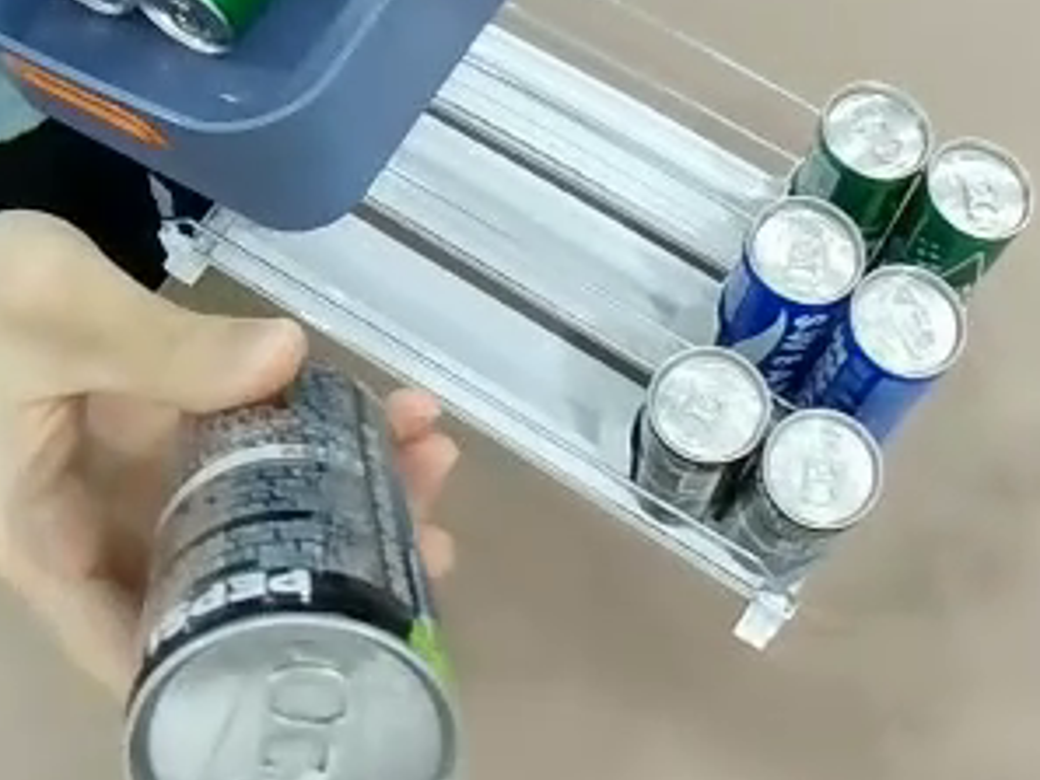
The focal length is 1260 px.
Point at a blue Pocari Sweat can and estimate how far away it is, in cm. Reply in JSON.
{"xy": [782, 302], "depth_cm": 52.0}
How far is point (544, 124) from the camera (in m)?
0.695
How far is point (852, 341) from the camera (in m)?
0.507
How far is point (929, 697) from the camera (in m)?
0.597
